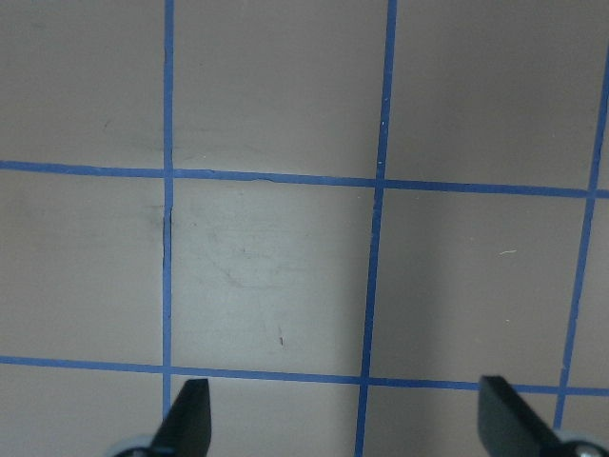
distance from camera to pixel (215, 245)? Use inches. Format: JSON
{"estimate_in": 20.1}
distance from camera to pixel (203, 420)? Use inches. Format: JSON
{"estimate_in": 5.4}
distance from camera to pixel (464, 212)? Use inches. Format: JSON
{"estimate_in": 19.8}
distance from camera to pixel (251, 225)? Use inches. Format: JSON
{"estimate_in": 20.0}
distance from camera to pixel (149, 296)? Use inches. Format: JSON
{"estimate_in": 20.5}
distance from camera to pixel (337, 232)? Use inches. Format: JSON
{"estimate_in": 20.0}
